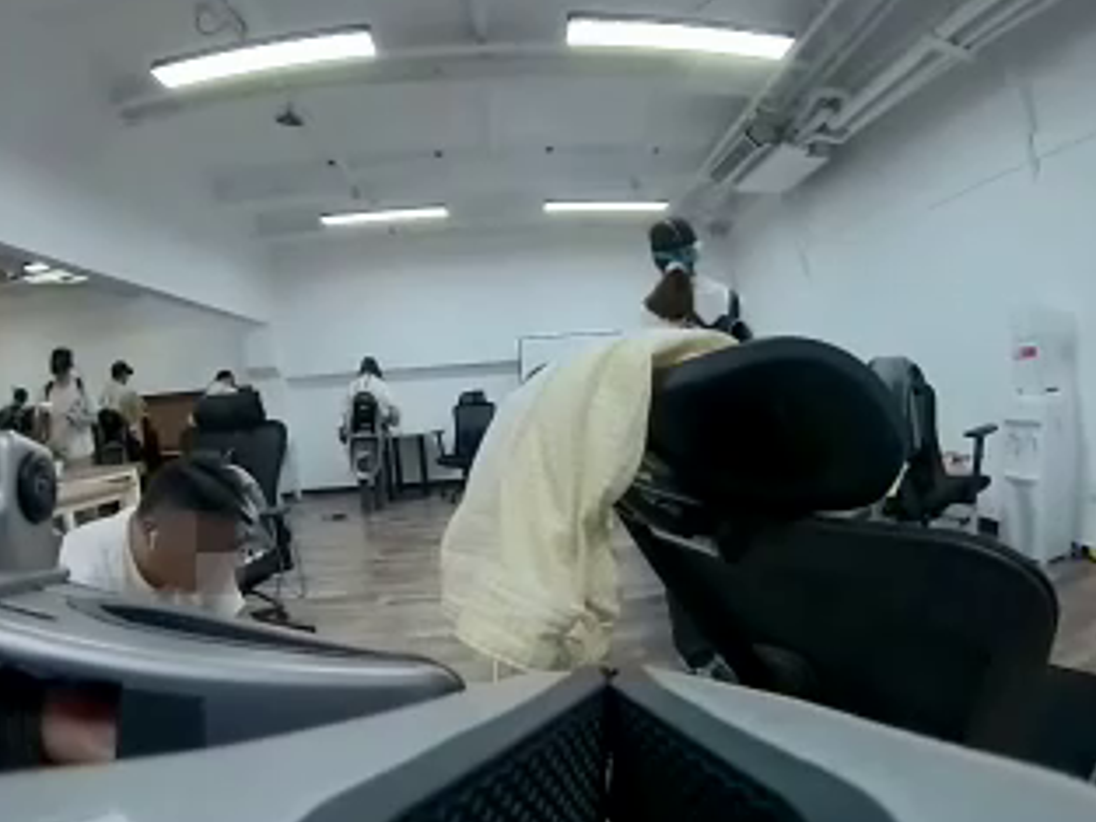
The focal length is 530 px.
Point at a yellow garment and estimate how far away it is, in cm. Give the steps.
Position in the image: (530, 568)
Edges: (499, 660), (629, 336)
Span in the image = √((629 − 499)² + (660 − 336)²) = 349 px
Actual span ≈ 18.3 cm
Depth = focal length × actual span / span in the image = 530 × 18.3 / 349 = 27.8 cm
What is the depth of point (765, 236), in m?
5.258
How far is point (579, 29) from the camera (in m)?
2.223
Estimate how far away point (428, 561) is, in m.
3.105
